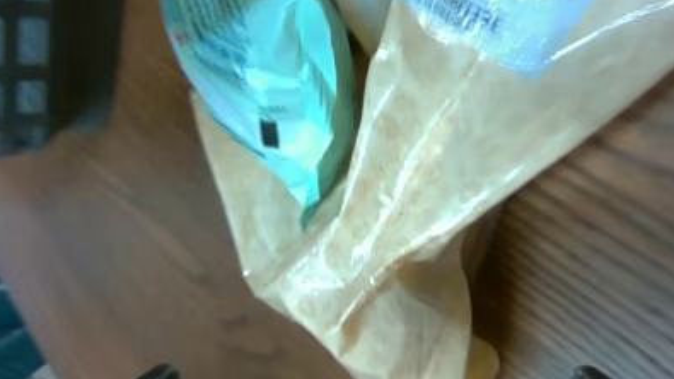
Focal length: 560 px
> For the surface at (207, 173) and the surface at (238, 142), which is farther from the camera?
surface at (207, 173)
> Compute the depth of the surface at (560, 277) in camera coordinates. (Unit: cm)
17
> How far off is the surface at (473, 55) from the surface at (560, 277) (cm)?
8
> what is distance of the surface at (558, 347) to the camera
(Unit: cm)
17
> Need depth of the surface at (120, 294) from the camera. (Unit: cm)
41
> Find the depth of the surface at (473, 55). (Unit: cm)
13
